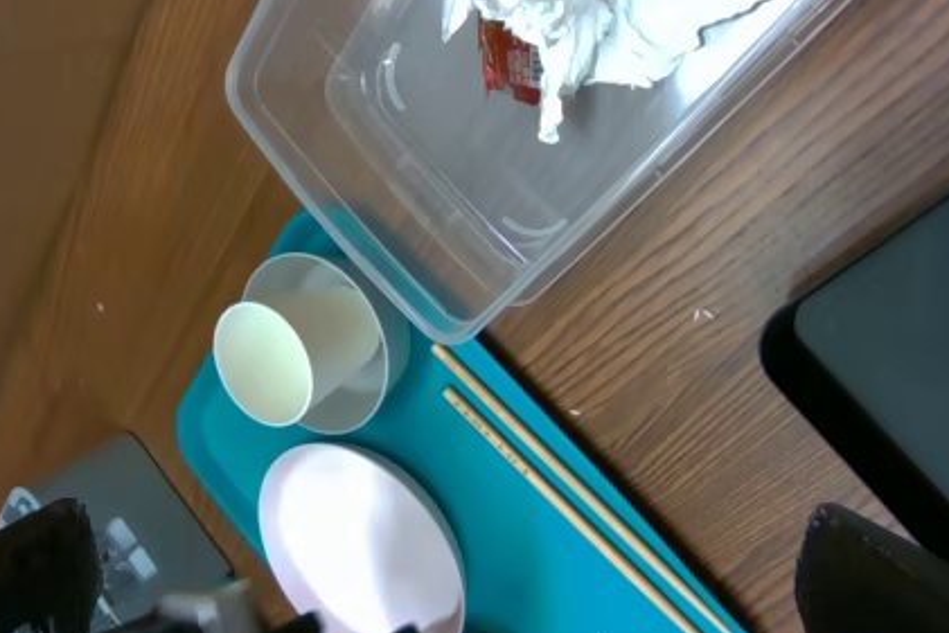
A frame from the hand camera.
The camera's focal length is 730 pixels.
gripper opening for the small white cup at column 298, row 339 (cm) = 6.4
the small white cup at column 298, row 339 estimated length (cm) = 10.4
